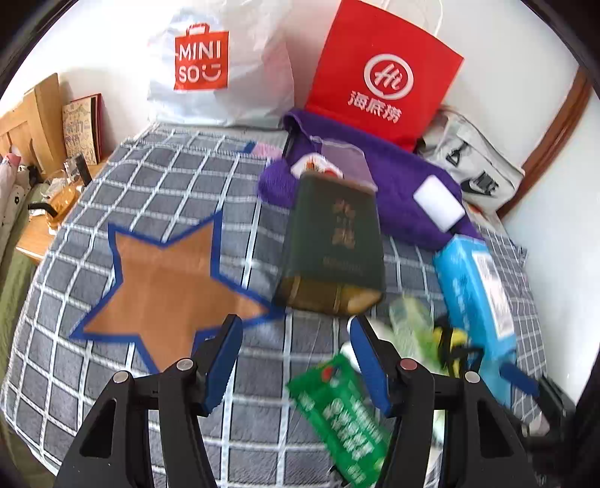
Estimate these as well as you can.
how much deeper in the frame is the spot at pixel (403,247) than the spot at pixel (233,422)
(in m) Number only.
0.138

how much deeper in the frame is the spot at pixel (160,88) than the spot at pixel (462,355)
(in m) Number only.
0.083

Range to the dark green box at (334,240), in m? Number only.
0.168

How far apart, point to point, are the spot at pixel (403,207) and the dark green box at (334,240), in m? Number only.
0.206

Depth of the spot at pixel (145,148) from the viewer, in m? Number only.
0.247

